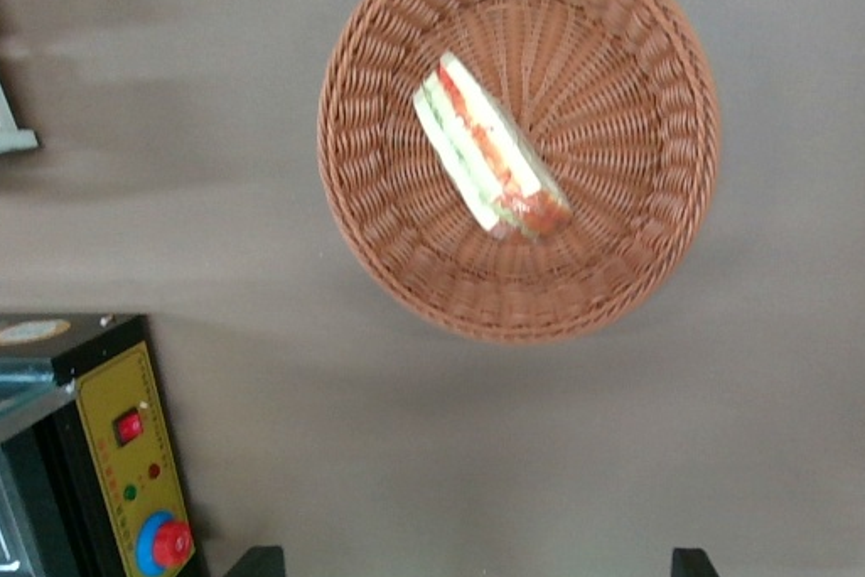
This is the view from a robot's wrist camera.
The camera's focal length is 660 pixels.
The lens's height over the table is 550 millimeters.
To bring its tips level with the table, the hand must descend 416 millimeters.
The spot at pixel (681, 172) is 38 millimeters above the table.
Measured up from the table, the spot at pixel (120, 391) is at 60 millimeters.
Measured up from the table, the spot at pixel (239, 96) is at 0 millimeters.
